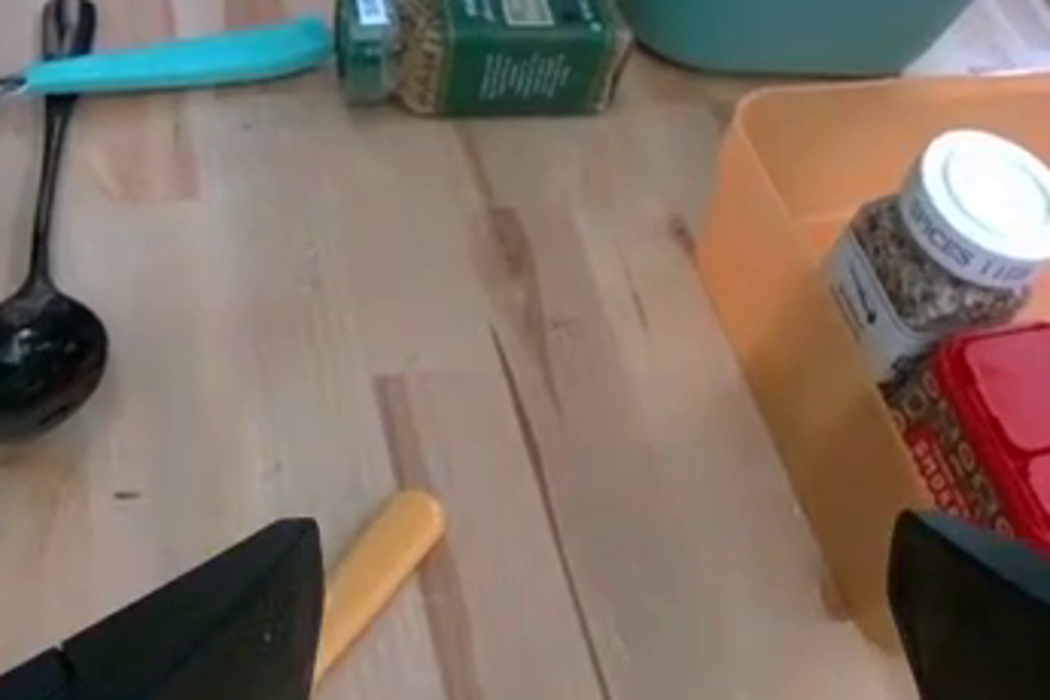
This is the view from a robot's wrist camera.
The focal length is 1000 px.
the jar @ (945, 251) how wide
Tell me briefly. About 4.8 cm, judging by the image.
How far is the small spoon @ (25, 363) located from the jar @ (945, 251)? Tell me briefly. Estimated: 25.1 cm.
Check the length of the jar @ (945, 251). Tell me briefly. close to 6.8 cm
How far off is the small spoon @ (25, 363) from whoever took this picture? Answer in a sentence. I'd say 27.4 cm.
